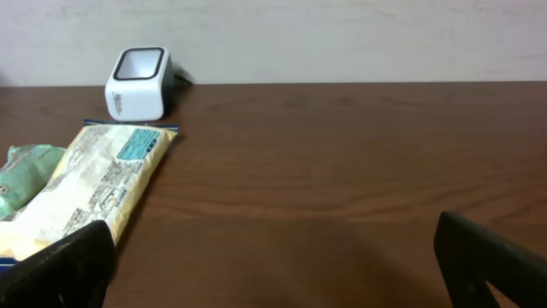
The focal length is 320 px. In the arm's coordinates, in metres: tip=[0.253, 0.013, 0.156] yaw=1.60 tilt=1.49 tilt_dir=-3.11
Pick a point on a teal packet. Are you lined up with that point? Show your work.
Teal packet: at (3, 186)
Going straight down, the gripper lands: below the image
Offset right in the image ≈ -0.282 m
Offset up in the image ≈ 0.189 m
Image right, in the arm's axes = (cos(yaw), sin(yaw)) = (cos(1.60), sin(1.60)) = (-0.029, 1.000)
Image up, in the arm's axes = (-sin(yaw), cos(yaw)) = (-1.000, -0.029)
Move = offset right × image right + offset up × image up = -0.282 × (-0.029, 1.000) + 0.189 × (-1.000, -0.029) = (-0.181, -0.287) m
Goal = tip + move = (0.253, 0.013) + (-0.181, -0.287) = (0.072, -0.274) m
Distance to move = √((-0.181)² + (-0.287)²) = 0.339 m
Lined up (within 0.02 m)? 0.339 ≥ 0.02, so no
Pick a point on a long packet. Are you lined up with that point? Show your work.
Long packet: at (87, 191)
Going straight down, the gripper lands: below the image
Offset right in the image ≈ -0.191 m
Offset up in the image ≈ 0.182 m
Image right, in the arm's axes = (cos(yaw), sin(yaw)) = (cos(1.60), sin(1.60)) = (-0.029, 1.000)
Image up, in the arm's axes = (-sin(yaw), cos(yaw)) = (-1.000, -0.029)
Move = offset right × image right + offset up × image up = -0.191 × (-0.029, 1.000) + 0.182 × (-1.000, -0.029) = (-0.176, -0.196) m
Goal = tip + move = (0.253, 0.013) + (-0.176, -0.196) = (0.077, -0.183) m
Distance to move = √((-0.176)² + (-0.196)²) = 0.263 m
Lined up (within 0.02 m)? 0.263 ≥ 0.02, so no
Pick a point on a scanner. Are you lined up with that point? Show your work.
Scanner: at (138, 81)
Going straight down, the gripper lands: below the image
Offset right in the image ≈ -0.204 m
Offset up in the image ≈ 0.391 m
Image right, in the arm's axes = (cos(yaw), sin(yaw)) = (cos(1.60), sin(1.60)) = (-0.029, 1.000)
Image up, in the arm's axes = (-sin(yaw), cos(yaw)) = (-1.000, -0.029)
Move = offset right × image right + offset up × image up = -0.204 × (-0.029, 1.000) + 0.391 × (-1.000, -0.029) = (-0.385, -0.215) m
Goal = tip + move = (0.253, 0.013) + (-0.385, -0.215) = (-0.132, -0.202) m
Distance to move = √((-0.385)² + (-0.215)²) = 0.441 m
Lined up (within 0.02 m)? 0.441 ≥ 0.02, so no
